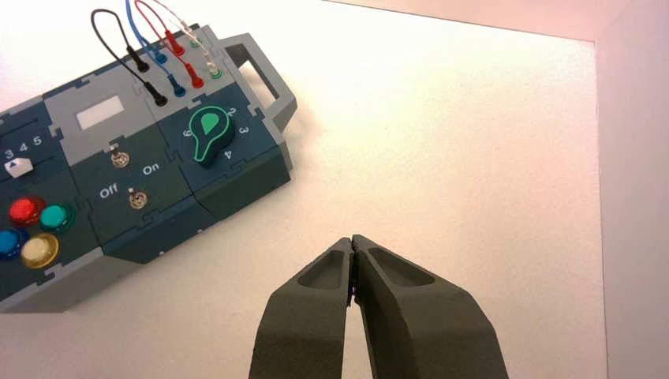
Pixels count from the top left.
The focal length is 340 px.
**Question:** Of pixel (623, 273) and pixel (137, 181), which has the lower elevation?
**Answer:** pixel (623, 273)

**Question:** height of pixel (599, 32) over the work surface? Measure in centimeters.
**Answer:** 1.8

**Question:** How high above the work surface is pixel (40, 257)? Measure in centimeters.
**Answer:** 9.3

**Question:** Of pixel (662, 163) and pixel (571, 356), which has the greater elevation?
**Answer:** pixel (662, 163)

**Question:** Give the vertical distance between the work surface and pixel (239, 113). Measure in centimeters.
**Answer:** 8.7

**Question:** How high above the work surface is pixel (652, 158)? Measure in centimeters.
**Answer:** 7.3

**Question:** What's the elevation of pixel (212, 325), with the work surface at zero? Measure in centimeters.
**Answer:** 0.0

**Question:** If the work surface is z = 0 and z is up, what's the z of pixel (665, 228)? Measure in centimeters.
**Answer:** 7.7

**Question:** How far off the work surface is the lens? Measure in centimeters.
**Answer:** 40.5

